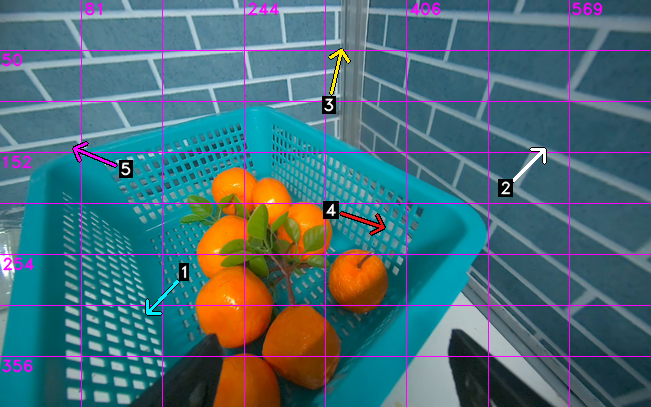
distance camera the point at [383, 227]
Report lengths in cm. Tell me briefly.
Close to 24.0 centimeters.
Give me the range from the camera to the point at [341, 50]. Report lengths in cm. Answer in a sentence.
It's about 38.6 centimeters away.
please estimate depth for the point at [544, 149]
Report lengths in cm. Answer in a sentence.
The depth is 20.6 centimeters.
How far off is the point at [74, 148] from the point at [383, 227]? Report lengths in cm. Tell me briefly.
About 45.3 centimeters apart.
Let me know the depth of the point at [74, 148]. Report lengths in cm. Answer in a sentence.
It's roughly 33.6 centimeters from the lens.
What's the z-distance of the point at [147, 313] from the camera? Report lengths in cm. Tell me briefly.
Estimated at 21.7 centimeters.
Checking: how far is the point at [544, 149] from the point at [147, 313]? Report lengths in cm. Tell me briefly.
About 39.3 centimeters.
